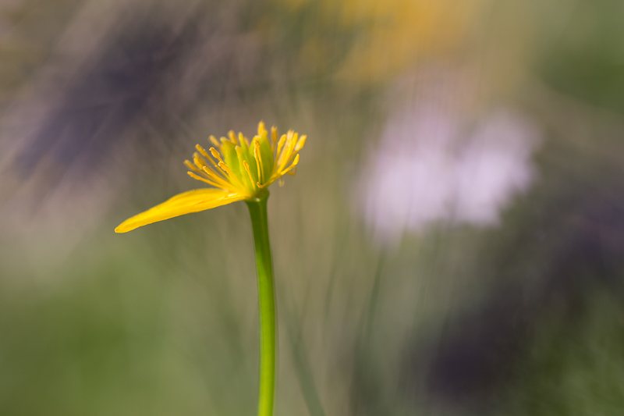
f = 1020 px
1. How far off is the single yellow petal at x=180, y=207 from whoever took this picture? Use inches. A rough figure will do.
4 inches
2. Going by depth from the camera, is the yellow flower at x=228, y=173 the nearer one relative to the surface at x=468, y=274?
yes
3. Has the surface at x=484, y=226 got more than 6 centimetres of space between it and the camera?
yes
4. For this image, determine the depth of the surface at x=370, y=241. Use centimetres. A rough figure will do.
17 centimetres
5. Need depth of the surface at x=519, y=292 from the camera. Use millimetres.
149 millimetres
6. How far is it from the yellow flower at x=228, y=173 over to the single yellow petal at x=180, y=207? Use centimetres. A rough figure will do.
1 centimetre
